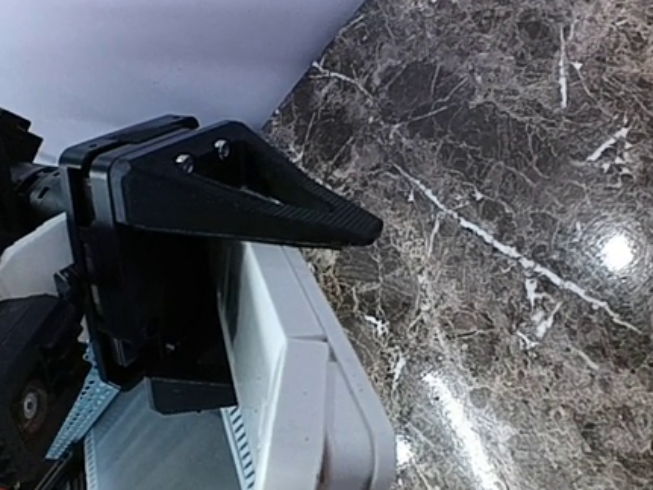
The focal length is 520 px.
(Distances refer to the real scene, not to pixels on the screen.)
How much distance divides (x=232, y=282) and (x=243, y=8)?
58.1 centimetres

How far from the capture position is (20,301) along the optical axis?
5.17 inches

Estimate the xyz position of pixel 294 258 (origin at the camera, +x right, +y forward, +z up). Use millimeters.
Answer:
(-9, 146, -4)

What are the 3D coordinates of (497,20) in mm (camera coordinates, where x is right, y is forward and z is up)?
(171, 459, 217)

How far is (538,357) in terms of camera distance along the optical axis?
325 millimetres

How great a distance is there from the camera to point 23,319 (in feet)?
0.408

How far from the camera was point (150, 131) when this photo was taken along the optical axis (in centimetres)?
17.5

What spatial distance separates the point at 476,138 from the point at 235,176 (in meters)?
0.304

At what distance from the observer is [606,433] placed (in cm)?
27.2

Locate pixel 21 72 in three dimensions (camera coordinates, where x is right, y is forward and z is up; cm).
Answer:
(-39.4, 57.9, 23.7)

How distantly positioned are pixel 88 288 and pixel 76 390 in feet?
0.141

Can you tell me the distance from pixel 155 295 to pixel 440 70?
409 millimetres

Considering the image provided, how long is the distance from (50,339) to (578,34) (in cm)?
44.1

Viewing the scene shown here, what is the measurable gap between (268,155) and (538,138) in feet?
0.926

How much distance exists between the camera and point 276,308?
0.402 ft

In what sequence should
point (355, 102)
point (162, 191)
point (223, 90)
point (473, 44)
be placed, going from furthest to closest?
point (223, 90) → point (355, 102) → point (473, 44) → point (162, 191)

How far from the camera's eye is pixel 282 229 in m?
0.150

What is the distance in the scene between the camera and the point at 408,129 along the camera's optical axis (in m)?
0.498

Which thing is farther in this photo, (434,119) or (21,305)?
(434,119)

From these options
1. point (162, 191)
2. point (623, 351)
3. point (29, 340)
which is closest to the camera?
point (29, 340)

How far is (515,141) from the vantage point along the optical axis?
0.402 m

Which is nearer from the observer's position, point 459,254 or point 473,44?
point 459,254

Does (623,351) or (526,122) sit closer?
(623,351)
